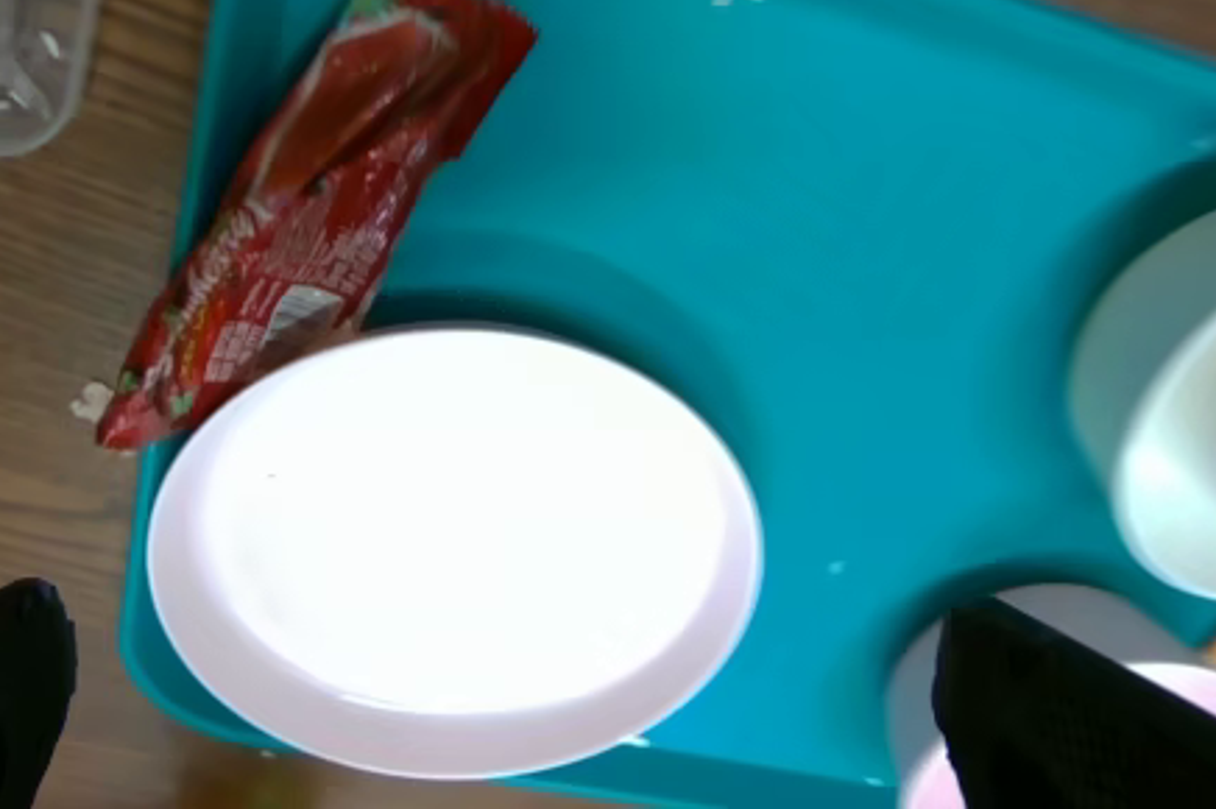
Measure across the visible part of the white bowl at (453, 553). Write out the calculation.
Physical size: about 18.8 cm
Edge pixels: (149, 553), (760, 553)
Size in pixels = 760 - 149 = 611 px
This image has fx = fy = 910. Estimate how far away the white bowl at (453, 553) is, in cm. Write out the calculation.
Distance = focal length * physical size / size in pixels = 910 * 18.8 / 611 = 28.0 cm
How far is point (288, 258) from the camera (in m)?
0.221
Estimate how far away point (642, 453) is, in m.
0.278
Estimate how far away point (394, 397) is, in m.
0.265
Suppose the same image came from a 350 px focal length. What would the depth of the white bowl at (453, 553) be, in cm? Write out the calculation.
Distance = focal length * physical size / size in pixels = 350 * 18.8 / 611 = 10.8 cm
